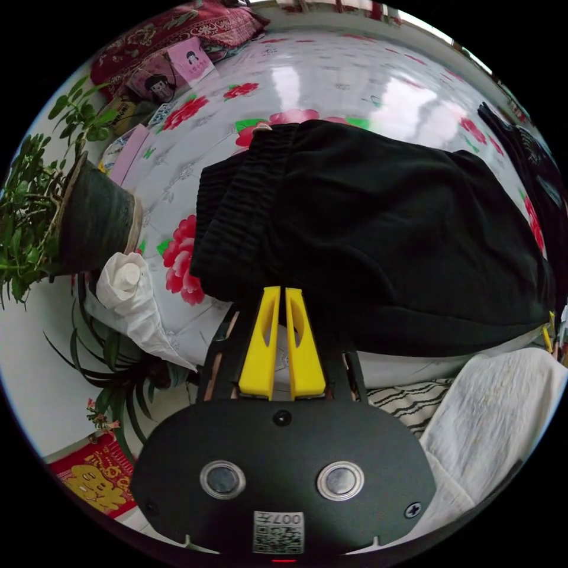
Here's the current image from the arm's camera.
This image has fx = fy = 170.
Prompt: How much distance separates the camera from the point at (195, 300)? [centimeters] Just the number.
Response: 17.6

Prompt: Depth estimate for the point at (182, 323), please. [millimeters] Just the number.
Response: 179

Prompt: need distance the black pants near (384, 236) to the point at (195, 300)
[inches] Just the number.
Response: 7.9

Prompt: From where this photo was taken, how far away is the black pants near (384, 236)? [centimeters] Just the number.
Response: 11.7

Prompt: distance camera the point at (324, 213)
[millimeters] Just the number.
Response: 128

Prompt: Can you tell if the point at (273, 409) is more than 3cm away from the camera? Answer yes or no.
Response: yes

